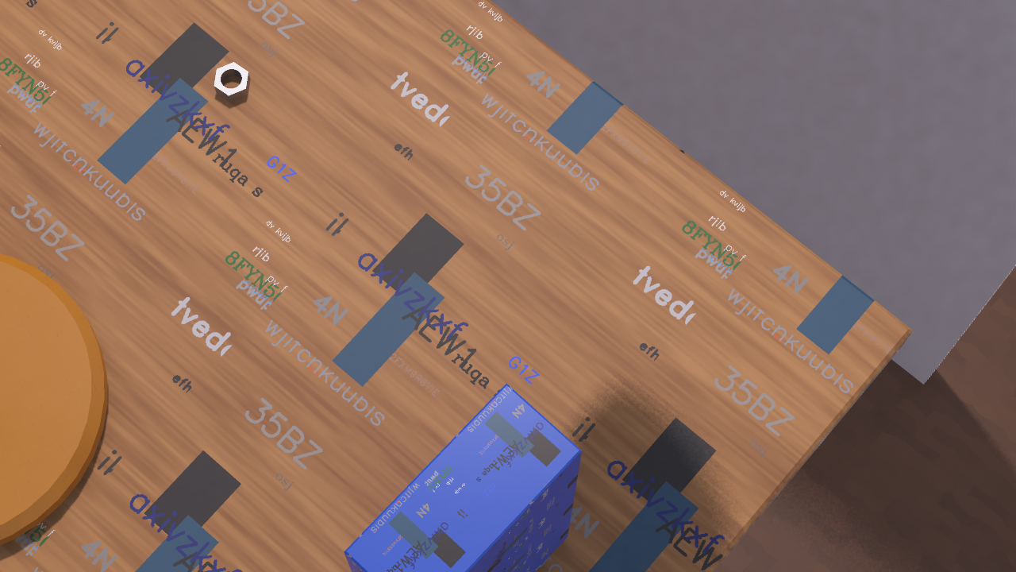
Tell me how far into the scene the nut at <228, 73> sits, measured from the camera. Measure in millimetres.
956 millimetres or so.

Need depth of the spot at pixel <71, 382> from the camera. Measure in millimetres.
Close to 890 millimetres.

How much more distant than the spot at pixel <537, 507> is the spot at pixel <28, 291>? Measure in millimetres.
By about 165 millimetres.

What's the z-distance of the spot at pixel <422, 484> from the camera? Measure in millimetres.
It's roughly 722 millimetres from the lens.

